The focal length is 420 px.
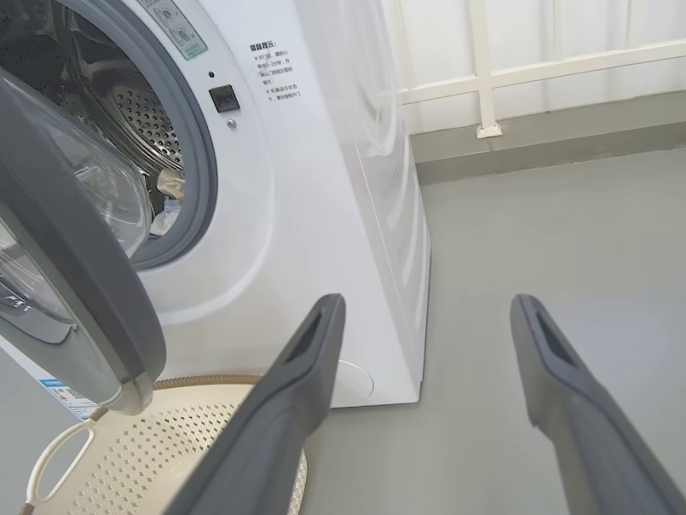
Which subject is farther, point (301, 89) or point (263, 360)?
point (263, 360)

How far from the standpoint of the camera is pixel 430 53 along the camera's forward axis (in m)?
1.069

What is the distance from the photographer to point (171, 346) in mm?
593

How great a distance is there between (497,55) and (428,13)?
0.214 metres

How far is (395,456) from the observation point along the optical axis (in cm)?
55.8

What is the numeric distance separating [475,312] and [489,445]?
24.6 cm

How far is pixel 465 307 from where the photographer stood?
2.420 feet

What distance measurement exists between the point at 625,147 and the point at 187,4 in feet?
3.641

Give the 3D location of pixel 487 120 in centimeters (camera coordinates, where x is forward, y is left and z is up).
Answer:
(111.4, -40.4, 38.4)

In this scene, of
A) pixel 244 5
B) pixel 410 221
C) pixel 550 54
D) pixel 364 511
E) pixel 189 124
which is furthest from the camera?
pixel 550 54

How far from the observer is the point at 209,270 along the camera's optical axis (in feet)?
1.727

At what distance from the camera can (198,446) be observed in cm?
66.2

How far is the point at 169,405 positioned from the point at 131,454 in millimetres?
84

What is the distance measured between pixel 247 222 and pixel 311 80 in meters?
0.180

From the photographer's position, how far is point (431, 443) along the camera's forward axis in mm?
556

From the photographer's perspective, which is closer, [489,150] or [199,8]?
[199,8]

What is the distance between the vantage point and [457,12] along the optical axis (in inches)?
39.34

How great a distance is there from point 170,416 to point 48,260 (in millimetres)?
450

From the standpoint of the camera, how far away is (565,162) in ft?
3.521

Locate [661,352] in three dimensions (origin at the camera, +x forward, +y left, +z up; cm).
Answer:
(53.7, -45.3, -13.9)

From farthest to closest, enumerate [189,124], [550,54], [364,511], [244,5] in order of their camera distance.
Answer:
[550,54], [364,511], [189,124], [244,5]

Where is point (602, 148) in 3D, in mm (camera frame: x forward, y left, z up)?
(1029, -699, 294)

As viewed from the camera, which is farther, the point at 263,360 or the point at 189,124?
the point at 263,360
